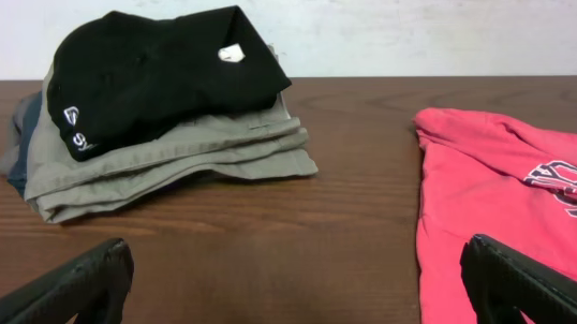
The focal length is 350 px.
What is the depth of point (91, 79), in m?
0.34
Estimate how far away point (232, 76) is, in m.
0.37
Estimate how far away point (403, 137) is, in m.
0.45
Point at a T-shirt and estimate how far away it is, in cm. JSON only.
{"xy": [533, 186], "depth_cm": 38.0}
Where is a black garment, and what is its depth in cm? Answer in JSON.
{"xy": [142, 75], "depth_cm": 33.6}
